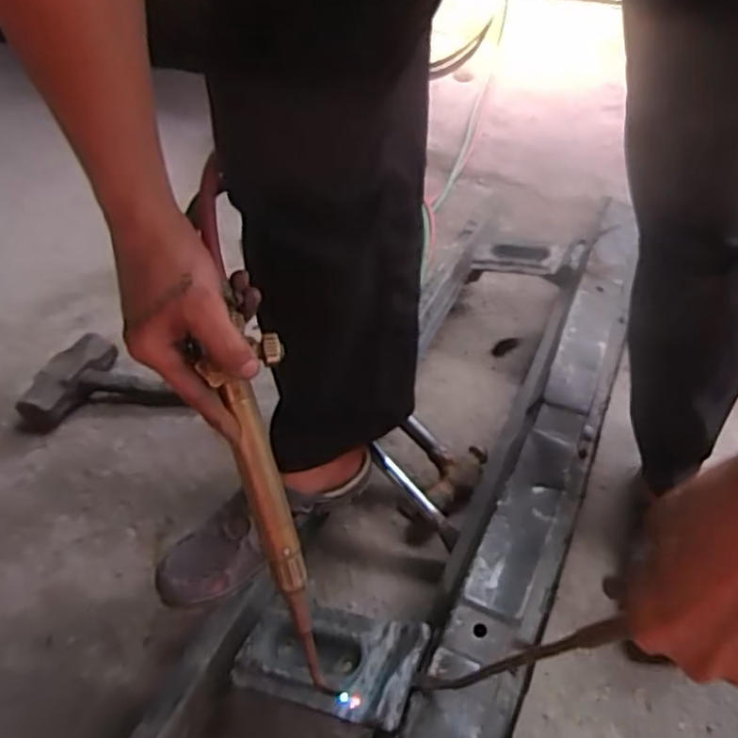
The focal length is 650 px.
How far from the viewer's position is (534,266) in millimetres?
1007

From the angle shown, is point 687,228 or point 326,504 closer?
point 687,228

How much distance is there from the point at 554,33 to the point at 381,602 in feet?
4.620

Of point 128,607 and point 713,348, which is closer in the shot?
point 713,348

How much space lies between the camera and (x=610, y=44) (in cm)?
142.7

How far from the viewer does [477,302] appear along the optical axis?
3.794 feet

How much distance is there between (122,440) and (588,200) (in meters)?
0.956

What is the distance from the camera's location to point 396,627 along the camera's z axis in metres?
0.654

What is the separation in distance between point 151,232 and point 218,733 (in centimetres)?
52.9

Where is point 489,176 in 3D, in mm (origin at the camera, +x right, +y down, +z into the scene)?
(286, -434, 1437)

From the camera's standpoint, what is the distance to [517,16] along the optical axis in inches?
63.91

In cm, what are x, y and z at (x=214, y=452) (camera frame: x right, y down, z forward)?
(-19.7, 11.6, 100.6)

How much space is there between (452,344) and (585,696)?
0.579 metres

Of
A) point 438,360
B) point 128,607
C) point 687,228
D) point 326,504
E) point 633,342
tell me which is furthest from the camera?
point 438,360

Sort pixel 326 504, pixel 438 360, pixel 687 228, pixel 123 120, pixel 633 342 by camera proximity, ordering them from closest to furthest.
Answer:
pixel 123 120 → pixel 687 228 → pixel 633 342 → pixel 326 504 → pixel 438 360

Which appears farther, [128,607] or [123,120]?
[128,607]

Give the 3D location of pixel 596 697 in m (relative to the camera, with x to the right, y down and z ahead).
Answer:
(0.250, 0.352, 0.667)

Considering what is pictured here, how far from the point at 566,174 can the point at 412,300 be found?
32.86 inches

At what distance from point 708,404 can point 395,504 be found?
0.430 metres

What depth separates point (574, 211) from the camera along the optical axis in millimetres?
1296

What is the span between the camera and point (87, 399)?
3.694 ft

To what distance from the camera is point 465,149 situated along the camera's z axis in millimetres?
1516

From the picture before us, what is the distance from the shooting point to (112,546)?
94.7 centimetres
